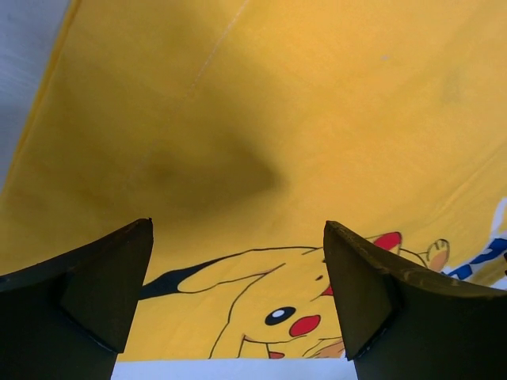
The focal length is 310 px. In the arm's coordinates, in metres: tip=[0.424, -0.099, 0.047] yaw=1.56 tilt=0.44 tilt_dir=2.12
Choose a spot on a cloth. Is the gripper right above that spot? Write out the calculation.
Cloth: at (242, 123)
Where the gripper would land: (221, 199)
Offset right in the picture ≈ 0.012 m
Offset up in the picture ≈ 0.043 m
Picture right, in the arm's axes = (cos(yaw), sin(yaw)) = (cos(1.56), sin(1.56)) = (0.011, 1.000)
Picture up, in the arm's axes = (-sin(yaw), cos(yaw)) = (-1.000, 0.011)
Move = offset right × picture right + offset up × picture up = 0.012 × (0.011, 1.000) + 0.043 × (-1.000, 0.011) = (-0.043, 0.012) m
New position = tip + move = (0.424, -0.099) + (-0.043, 0.012) = (0.381, -0.087) m
Length of the move = √((-0.043)² + 0.012²) = 0.045 m
Lined up (within 0.02 m)? 0.045 ≥ 0.02, so no
